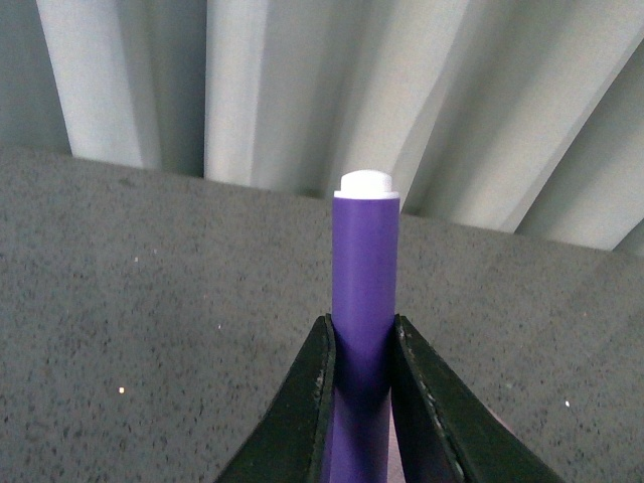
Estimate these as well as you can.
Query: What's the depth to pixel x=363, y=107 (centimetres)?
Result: 35 cm
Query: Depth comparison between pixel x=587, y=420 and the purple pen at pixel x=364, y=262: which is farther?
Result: pixel x=587, y=420
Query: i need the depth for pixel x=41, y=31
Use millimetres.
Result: 316 mm
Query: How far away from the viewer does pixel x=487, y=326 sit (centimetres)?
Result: 31 cm
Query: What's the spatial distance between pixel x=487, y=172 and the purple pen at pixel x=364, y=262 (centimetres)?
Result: 34 cm
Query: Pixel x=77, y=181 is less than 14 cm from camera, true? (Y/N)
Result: N
